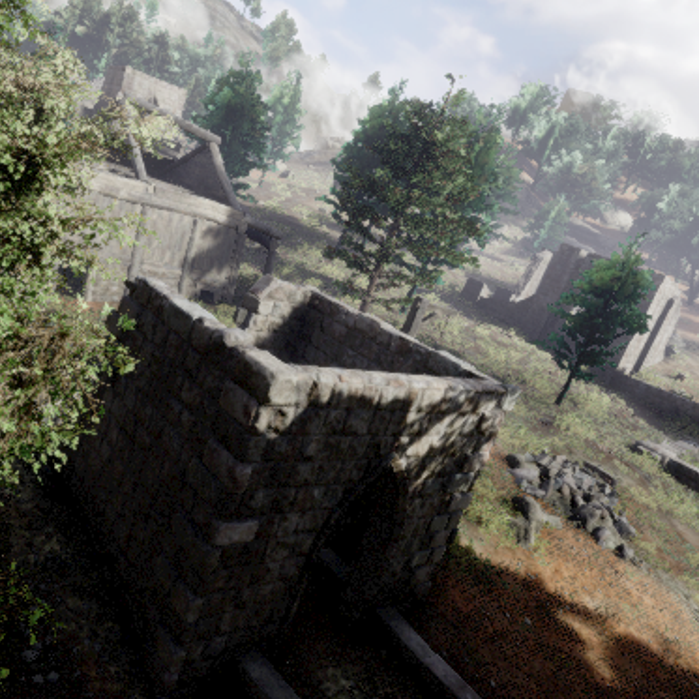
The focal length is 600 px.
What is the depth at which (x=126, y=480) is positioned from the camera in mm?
9445

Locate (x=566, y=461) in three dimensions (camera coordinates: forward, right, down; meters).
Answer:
(23.42, 7.61, 4.06)

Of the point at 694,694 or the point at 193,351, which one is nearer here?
the point at 193,351

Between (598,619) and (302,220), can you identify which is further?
(302,220)

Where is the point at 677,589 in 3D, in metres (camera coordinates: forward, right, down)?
(18.88, 9.04, 6.78)

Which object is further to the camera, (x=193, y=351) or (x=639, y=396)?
(x=639, y=396)

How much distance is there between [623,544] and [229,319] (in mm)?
14737

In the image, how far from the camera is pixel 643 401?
1475 inches

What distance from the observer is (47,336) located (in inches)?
136

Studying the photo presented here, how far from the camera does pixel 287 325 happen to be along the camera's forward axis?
582 inches

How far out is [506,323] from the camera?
137 feet

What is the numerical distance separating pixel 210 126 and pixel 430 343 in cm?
1795

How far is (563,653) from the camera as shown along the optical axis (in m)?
13.7

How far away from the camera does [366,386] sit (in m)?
8.59

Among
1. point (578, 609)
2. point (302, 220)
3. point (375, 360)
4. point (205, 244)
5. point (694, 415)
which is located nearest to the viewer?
point (375, 360)

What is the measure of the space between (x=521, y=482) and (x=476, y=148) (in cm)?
2035

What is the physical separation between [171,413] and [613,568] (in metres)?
13.9

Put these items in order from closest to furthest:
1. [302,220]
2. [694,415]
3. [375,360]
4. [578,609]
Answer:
[375,360] → [578,609] → [694,415] → [302,220]

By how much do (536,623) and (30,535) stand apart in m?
10.8

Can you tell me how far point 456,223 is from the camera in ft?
83.1

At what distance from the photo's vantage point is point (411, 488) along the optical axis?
10552mm

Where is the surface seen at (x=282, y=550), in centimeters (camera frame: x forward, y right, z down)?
(880, -105, 294)

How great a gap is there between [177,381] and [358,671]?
5977 mm
